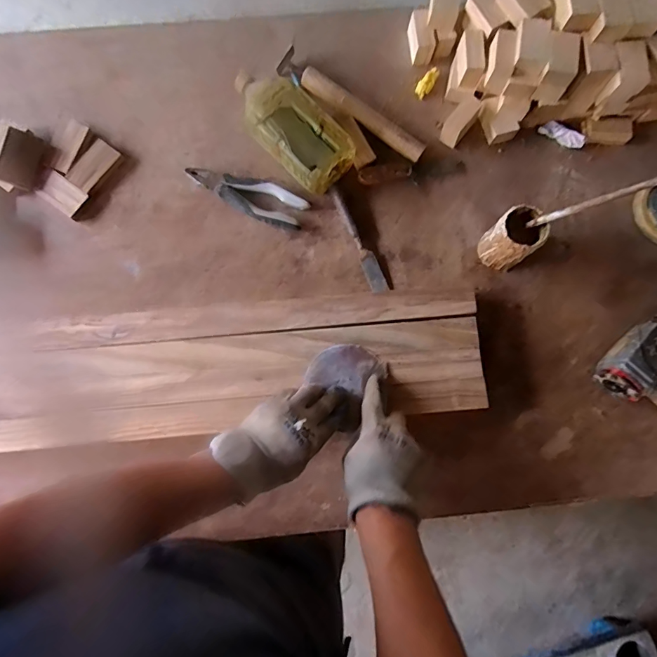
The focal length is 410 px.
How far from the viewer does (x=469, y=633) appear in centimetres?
124.4

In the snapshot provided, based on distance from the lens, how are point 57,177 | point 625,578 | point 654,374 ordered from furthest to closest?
point 625,578 > point 57,177 > point 654,374

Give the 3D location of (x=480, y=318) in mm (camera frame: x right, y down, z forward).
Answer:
(229, -15, 617)

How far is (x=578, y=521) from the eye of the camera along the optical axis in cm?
127.6

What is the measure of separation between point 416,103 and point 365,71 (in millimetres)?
103

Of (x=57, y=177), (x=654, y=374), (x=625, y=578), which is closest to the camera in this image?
(x=654, y=374)

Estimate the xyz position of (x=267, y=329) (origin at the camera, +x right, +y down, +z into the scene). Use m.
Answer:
(-0.085, 0.001, 0.574)

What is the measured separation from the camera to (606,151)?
64.3cm

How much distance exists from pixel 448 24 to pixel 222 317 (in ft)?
1.847

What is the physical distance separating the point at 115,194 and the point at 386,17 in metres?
0.534

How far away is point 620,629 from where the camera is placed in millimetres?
1149

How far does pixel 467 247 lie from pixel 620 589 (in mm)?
1225

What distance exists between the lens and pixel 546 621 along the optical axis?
124.3 cm

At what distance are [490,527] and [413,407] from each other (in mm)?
949

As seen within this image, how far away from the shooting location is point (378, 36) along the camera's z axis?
684mm

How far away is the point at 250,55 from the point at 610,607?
1665mm

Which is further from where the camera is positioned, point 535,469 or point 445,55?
point 445,55

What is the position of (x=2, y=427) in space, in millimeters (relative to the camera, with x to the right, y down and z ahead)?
(-440, 134, 551)

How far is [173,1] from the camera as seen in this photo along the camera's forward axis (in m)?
1.630

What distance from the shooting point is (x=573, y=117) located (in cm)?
63.8

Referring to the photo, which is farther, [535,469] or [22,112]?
[22,112]

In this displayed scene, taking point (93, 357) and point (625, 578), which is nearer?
point (93, 357)

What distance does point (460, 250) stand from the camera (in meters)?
0.639
